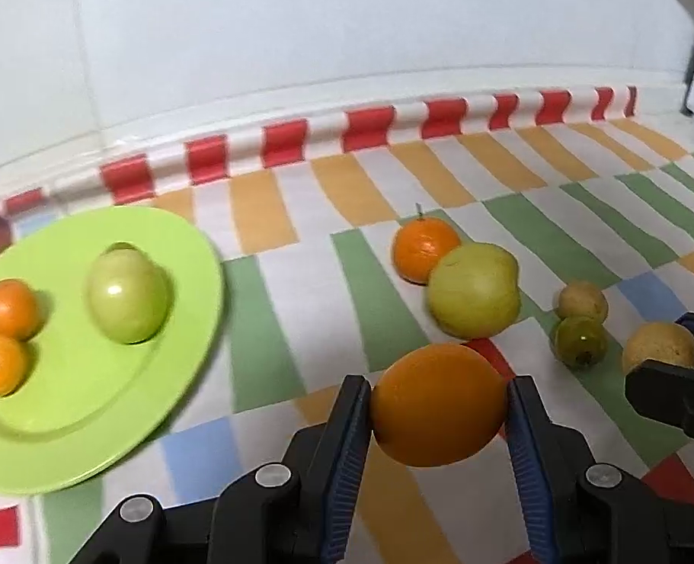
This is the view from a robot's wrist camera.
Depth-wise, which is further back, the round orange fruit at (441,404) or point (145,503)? round orange fruit at (441,404)
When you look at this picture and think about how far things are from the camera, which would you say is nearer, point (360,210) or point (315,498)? point (315,498)
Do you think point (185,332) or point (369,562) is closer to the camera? point (369,562)
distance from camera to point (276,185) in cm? 36.1
